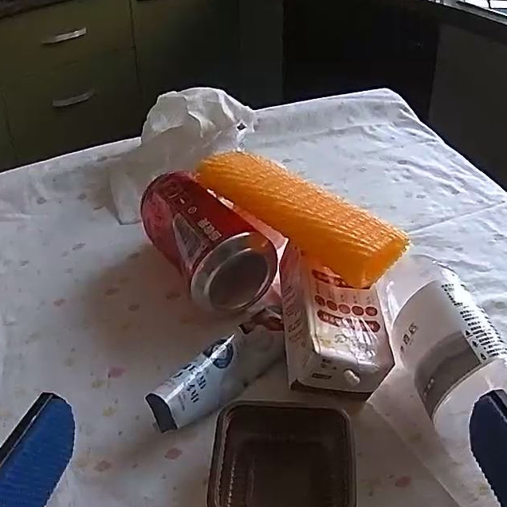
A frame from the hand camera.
Of the two upright gridlines in a rule-of-thirds overlay, which one, left or right, is closer to the milk carton at (335,331)? right
If I poke the milk carton at (335,331) on its right side, will it slide toward the centre of the photo? yes
